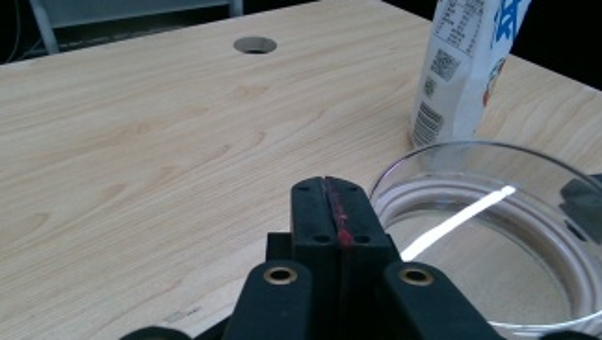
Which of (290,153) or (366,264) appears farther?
(290,153)

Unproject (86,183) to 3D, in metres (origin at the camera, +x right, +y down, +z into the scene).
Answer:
(-0.149, 0.009, 0.274)

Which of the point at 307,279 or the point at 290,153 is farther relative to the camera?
the point at 290,153

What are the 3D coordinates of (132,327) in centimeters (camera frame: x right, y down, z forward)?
(-8.5, 8.0, 19.6)

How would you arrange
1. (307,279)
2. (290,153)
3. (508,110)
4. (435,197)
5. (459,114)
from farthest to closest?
(508,110) > (290,153) > (459,114) > (435,197) > (307,279)

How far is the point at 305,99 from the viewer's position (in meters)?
0.381

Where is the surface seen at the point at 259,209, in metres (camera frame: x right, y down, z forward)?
(-0.028, 0.026, 0.267)

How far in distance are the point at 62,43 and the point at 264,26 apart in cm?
132.2

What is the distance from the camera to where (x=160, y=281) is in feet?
0.716

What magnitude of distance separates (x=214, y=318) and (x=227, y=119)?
0.610ft

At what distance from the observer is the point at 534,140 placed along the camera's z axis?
1.165 ft

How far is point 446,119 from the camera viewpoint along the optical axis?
0.281 metres

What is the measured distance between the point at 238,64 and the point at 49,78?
183 mm

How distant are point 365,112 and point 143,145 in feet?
0.629

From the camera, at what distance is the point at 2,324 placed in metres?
0.191

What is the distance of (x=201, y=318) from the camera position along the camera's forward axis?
203mm

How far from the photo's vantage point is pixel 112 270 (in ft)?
0.726

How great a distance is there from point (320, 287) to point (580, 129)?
392 mm

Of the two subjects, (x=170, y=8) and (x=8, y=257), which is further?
(x=170, y=8)

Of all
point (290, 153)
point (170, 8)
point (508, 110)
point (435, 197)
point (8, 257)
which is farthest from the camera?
point (170, 8)

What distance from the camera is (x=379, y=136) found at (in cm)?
34.2

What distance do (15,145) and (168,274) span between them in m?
0.179

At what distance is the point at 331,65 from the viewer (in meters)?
0.437
